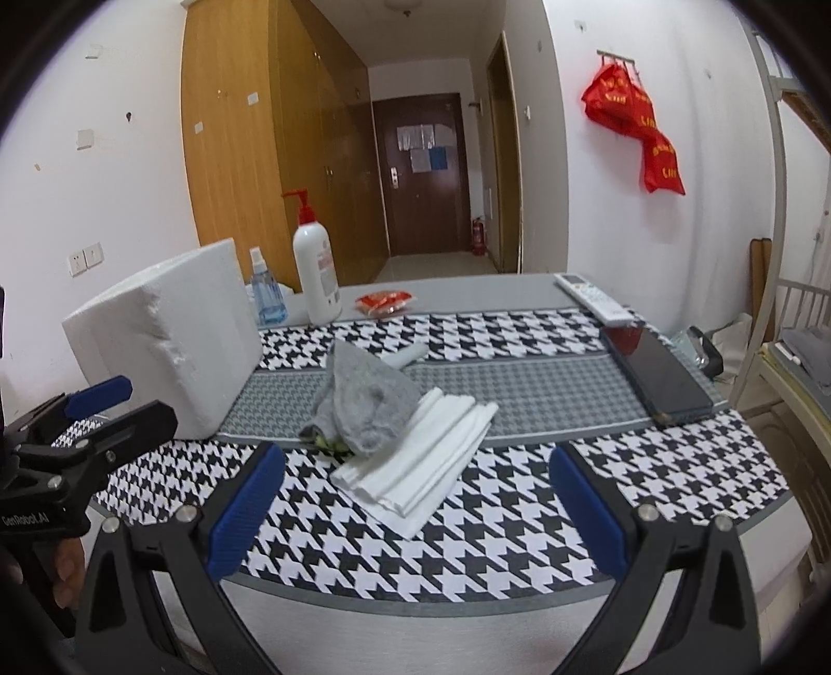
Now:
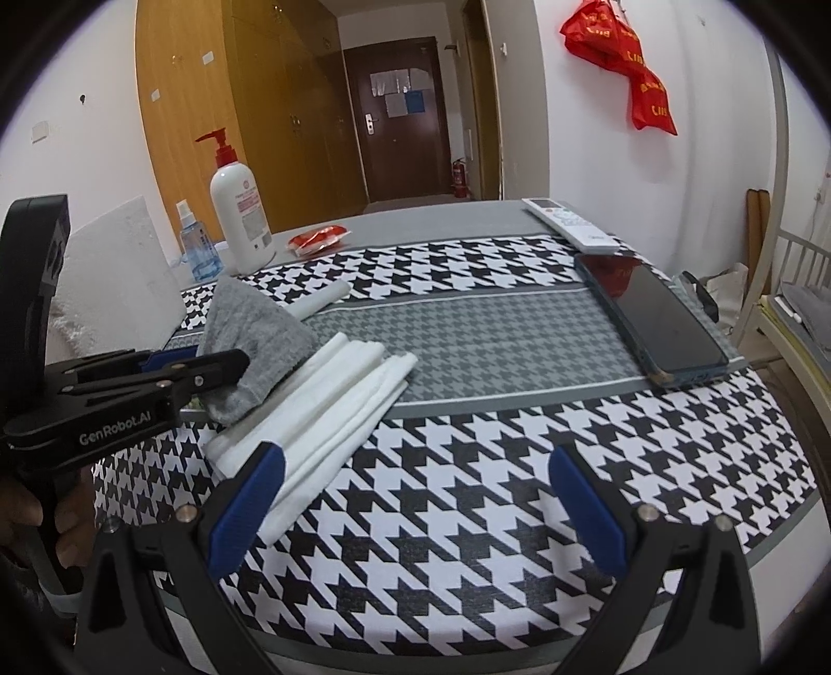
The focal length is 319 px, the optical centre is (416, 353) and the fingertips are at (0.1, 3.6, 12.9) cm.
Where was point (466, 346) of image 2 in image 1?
[528, 398]
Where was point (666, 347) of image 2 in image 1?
[667, 396]
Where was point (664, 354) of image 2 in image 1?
[665, 401]
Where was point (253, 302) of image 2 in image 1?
[369, 362]
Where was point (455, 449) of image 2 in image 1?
[531, 466]
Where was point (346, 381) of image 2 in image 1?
[452, 422]
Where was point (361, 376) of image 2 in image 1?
[460, 418]
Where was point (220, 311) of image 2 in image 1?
[343, 369]
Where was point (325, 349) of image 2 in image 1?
[429, 398]
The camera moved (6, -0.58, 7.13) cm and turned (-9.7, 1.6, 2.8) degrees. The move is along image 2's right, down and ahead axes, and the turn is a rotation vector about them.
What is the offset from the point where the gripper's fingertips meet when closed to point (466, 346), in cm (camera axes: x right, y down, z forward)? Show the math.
In image 1: (528, 398)
Lens distortion: too large to triangulate
Depth by eye ≈ 20.3 cm
Right of the camera = (x - centre x) · depth / focal length = (466 - 416) · 20.3 / 319 = 3.2 cm
Down from the camera = (y - centre y) · depth / focal length = (346 - 353) · 20.3 / 319 = -0.4 cm
Offset = (right, down, depth) - fingertips = (3.2, -0.4, 20.3) - (0.1, 3.6, 12.9) = (3.1, -4.0, 7.4) cm
Would closing now pinch that exact spot? no
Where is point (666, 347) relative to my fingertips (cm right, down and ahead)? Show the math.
In image 1: (667, 396)
Lens distortion: too large to triangulate
Depth by eye ≈ 15.9 cm
Right of the camera ≈ 16.2 cm
Down from the camera ≈ -0.4 cm
Offset = (right, down, depth) - fingertips = (16.2, -0.4, 15.9) - (0.1, 3.6, 12.9) = (16.1, -4.0, 3.0) cm
Would closing now pinch that exact spot? no
